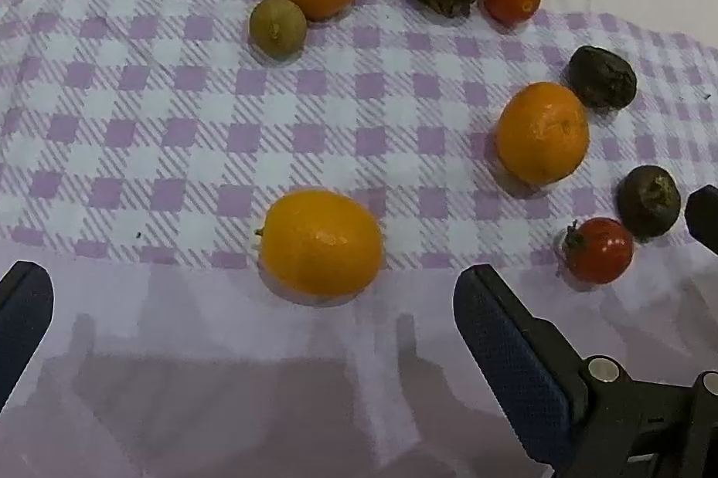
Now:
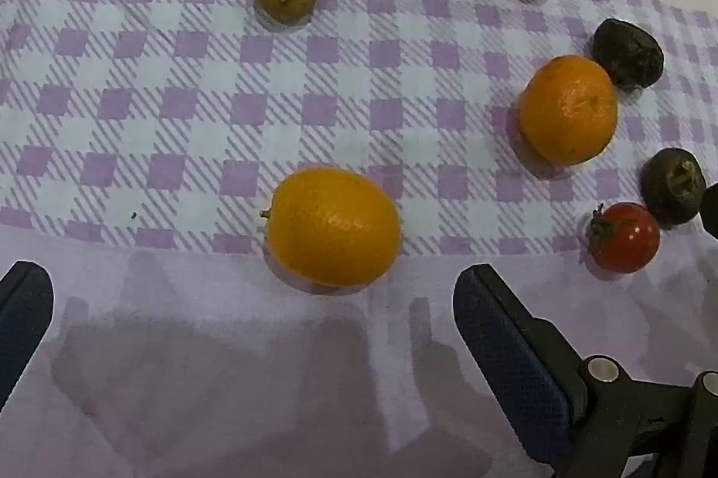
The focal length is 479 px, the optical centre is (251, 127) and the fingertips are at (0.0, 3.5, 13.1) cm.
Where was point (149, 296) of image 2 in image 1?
[151, 309]
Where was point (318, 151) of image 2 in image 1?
[308, 176]
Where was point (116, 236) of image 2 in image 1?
[122, 254]
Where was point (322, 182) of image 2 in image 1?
[311, 202]
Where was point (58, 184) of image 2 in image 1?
[68, 205]
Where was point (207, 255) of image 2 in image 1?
[206, 271]
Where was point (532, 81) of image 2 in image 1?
[508, 107]
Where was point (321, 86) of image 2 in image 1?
[310, 116]
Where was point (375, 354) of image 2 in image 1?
[362, 360]
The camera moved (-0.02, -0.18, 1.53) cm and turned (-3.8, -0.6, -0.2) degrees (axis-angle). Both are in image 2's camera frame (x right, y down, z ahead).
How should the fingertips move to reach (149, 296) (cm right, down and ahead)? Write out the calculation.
Match in image 1: (151, 309)
Lens distortion: too large to triangulate
Depth ≈ 14.6 cm
Right of the camera ≈ -3.3 cm
Down from the camera ≈ 5.5 cm
Offset = (right, down, depth) − fingertips = (-3.3, 5.5, 14.6) − (0.0, 3.5, 13.1) = (-3.3, 2.0, 1.5) cm
If I closed now, would that point be between the fingertips? no
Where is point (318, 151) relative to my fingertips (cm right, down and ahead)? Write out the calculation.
Match in image 1: (308, 176)
Lens distortion: small
Without the rotation = (308, 176) rotated by (3.8, 0.6, 0.2) degrees = (313, 144)
Parallax in y = 144 − 151 = -7 px, too small to triangulate
Depth ≈ 16.6 cm
Right of the camera = (x − centre x) × depth ÷ focal length = (318 − 251) × 16.6 ÷ 479 = 2.3 cm
Down from the camera = (y − centre y) × depth ÷ focal length = (151 − 127) × 16.6 ÷ 479 = 0.8 cm
Offset = (right, down, depth) − fingertips = (2.3, 0.8, 16.6) − (0.0, 3.5, 13.1) = (2.3, -2.7, 3.5) cm
If I closed now, would that point be between the fingertips? no
